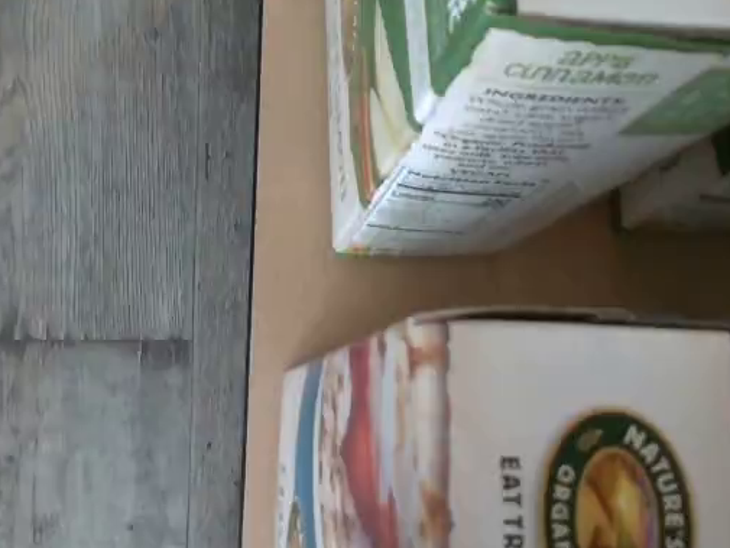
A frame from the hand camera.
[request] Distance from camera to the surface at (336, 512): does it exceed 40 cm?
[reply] No
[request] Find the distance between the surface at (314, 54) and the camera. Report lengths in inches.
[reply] 13 in
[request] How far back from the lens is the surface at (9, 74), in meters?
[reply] 0.40 m
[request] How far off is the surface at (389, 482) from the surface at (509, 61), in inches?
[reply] 3 in
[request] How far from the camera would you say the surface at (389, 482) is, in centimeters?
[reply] 14 cm
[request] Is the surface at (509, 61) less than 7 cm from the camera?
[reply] No
